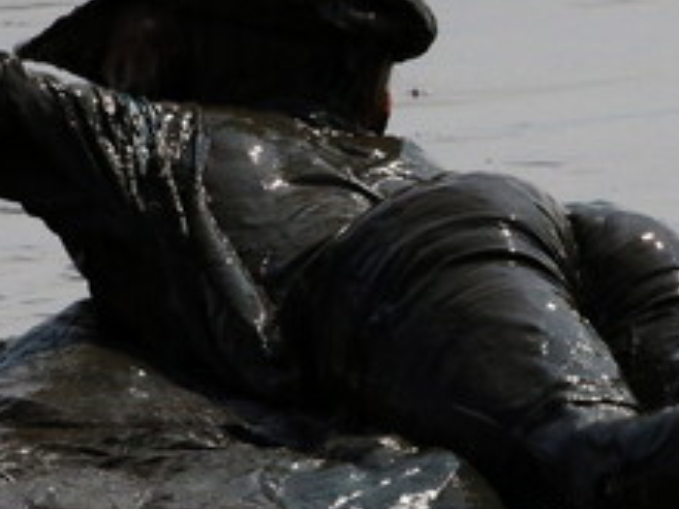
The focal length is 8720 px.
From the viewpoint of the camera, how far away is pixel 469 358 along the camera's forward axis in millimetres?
14389

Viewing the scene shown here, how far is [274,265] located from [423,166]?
1084 millimetres

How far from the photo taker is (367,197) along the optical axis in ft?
52.0

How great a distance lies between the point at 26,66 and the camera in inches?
613

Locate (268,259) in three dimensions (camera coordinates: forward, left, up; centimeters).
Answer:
(1545, 13, -1)

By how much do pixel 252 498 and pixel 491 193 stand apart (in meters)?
1.18

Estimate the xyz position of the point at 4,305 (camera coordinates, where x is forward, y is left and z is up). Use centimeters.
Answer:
(1910, 73, -11)

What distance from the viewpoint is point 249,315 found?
15.3 meters

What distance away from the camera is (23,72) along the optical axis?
610 inches

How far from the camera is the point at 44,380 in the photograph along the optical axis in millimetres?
15414

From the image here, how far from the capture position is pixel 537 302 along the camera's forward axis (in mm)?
14554

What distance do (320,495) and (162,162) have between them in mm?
1766

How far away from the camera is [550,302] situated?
1460 cm

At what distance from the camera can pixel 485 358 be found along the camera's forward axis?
14350 millimetres

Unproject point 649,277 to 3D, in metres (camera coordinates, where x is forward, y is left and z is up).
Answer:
(15.17, -0.54, -0.04)
